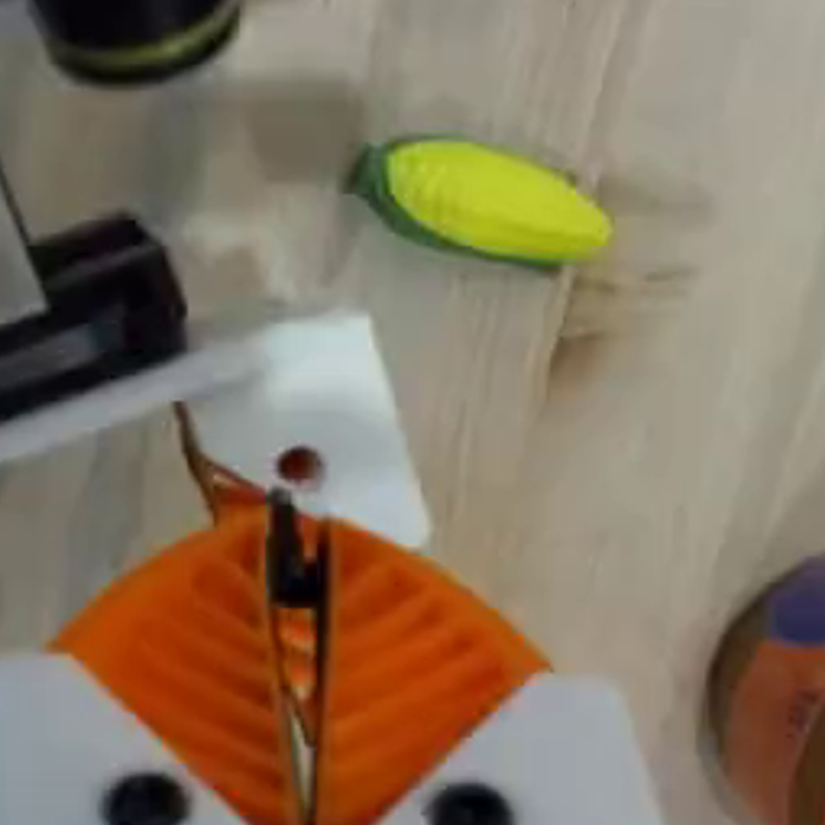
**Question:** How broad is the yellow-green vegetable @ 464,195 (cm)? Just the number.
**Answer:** 3.4

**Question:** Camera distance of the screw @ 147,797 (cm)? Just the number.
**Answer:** 14.3

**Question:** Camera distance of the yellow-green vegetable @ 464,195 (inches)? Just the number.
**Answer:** 15.0

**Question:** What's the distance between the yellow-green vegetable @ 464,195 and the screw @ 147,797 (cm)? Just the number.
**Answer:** 28.4

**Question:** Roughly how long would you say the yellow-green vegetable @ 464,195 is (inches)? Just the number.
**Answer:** 3.5

